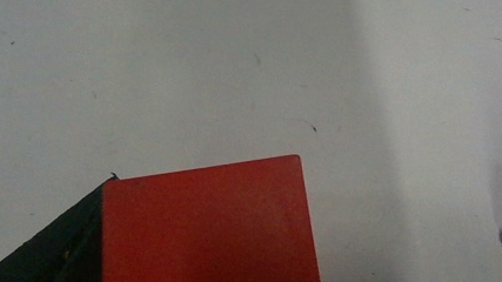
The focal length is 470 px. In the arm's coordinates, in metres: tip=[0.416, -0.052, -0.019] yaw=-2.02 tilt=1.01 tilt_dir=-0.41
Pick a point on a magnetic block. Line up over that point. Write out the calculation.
Magnetic block: pixel (207, 262)
Going straight down, the gripper lands at: (322, 205)
Offset right in the image ≈ -0.019 m
Offset up in the image ≈ -0.017 m
Image right, in the arm's axes = (cos(yaw), sin(yaw)) = (cos(-2.02), sin(-2.02)) = (-0.434, -0.901)
Image up, in the arm's axes = (-sin(yaw), cos(yaw)) = (0.901, -0.434)
Move = offset right * image right + offset up * image up = -0.019 * (-0.434, -0.901) + (-0.017) * (0.901, -0.434) = (-0.007, 0.024) m
Goal = tip + move = (0.416, -0.052) + (-0.007, 0.024) = (0.409, -0.028) m
Distance to move = sqrt((-0.007)^2 + 0.024^2) = 0.025 m
Lined up before moving (within 0.02 m)? 0.025 >= 0.02, so no
